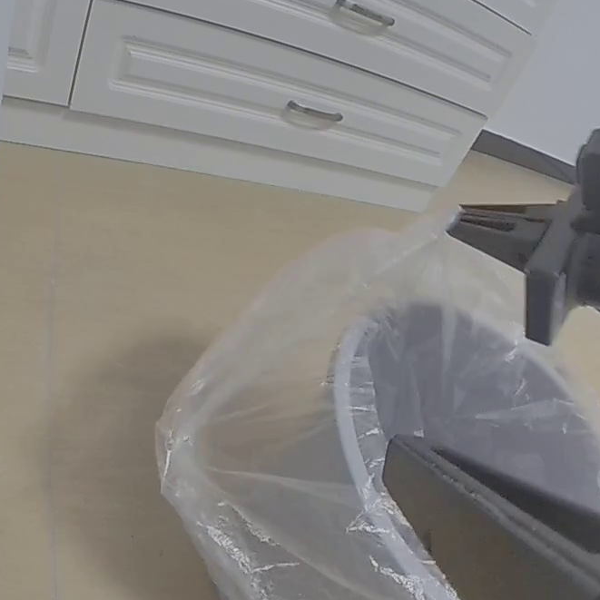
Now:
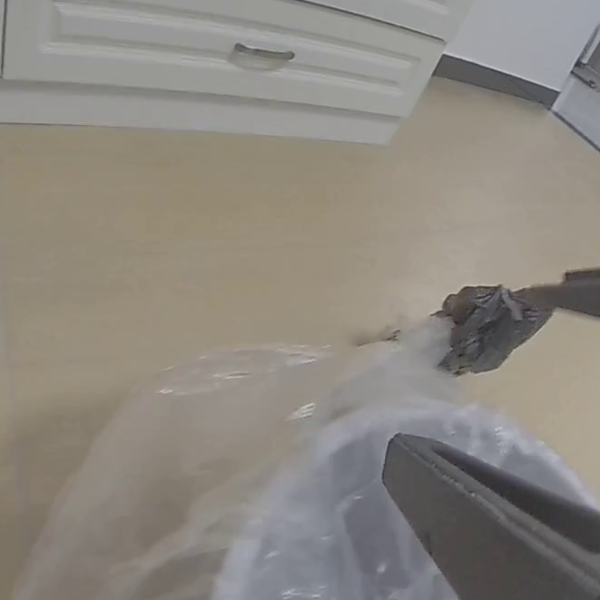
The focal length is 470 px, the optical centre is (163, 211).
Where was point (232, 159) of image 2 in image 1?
[273, 210]
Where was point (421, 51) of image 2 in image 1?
[462, 124]
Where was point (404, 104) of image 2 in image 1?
[442, 174]
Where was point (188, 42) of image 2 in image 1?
[245, 95]
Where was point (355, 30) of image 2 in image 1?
[401, 99]
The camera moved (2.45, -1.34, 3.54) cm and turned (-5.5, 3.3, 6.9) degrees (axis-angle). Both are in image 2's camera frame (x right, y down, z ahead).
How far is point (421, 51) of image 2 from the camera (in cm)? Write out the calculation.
Match in image 1: (462, 124)
Lens distortion: too large to triangulate
Estimated depth: about 79.6 cm
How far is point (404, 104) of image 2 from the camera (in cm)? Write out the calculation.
Match in image 1: (442, 174)
Lens distortion: too large to triangulate
Estimated depth: about 88.7 cm
